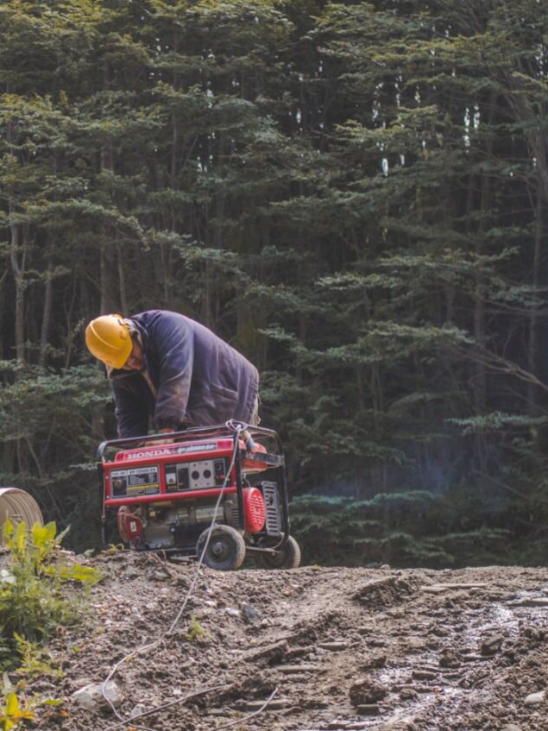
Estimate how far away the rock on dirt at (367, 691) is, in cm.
821.1
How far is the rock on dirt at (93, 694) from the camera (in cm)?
864.8
